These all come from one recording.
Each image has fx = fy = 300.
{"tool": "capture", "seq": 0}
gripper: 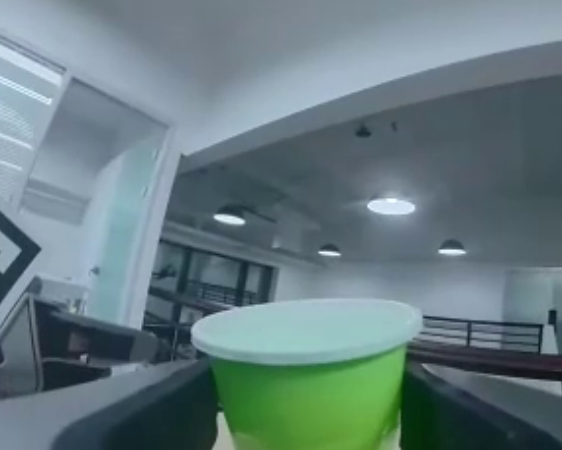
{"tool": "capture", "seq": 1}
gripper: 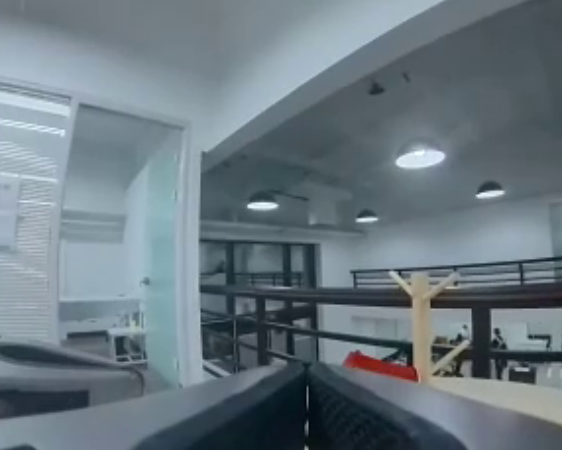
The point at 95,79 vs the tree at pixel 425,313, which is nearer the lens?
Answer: tree at pixel 425,313
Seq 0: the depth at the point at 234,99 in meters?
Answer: 2.10
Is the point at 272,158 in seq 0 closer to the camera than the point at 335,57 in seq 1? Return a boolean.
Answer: False
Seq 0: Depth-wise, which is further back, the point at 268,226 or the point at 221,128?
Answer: point at 268,226
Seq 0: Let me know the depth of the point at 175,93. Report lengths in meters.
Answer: 2.30
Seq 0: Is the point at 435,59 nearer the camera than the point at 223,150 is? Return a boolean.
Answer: True
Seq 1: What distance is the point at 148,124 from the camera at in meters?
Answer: 2.19
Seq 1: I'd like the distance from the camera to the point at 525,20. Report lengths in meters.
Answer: 1.88
